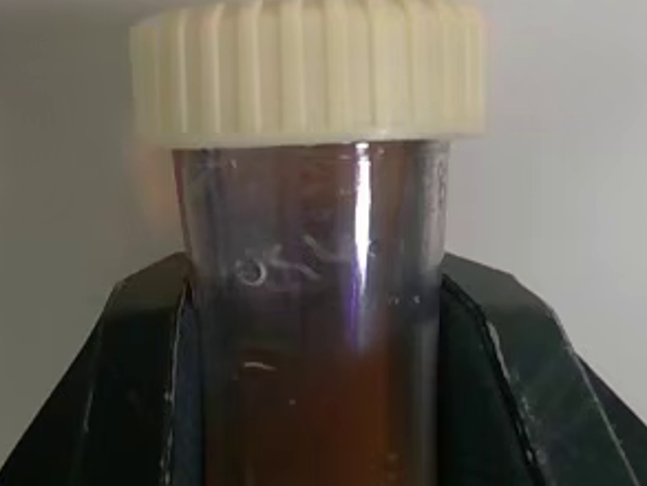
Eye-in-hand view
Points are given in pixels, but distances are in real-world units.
Next, the distance between the spot at (478, 27) and the spot at (444, 286). 25 millimeters
Is the separation between the spot at (444, 286) and the camera under 200 millimeters? yes
Quick one: depth of the spot at (436, 87)? 78 millimeters
Say the depth of the spot at (427, 54). 77 millimeters
Checking: how far is the spot at (272, 420) from my camera right now? 79 millimeters
Compute the depth of the spot at (179, 442) in camera coordinates. 69 millimeters
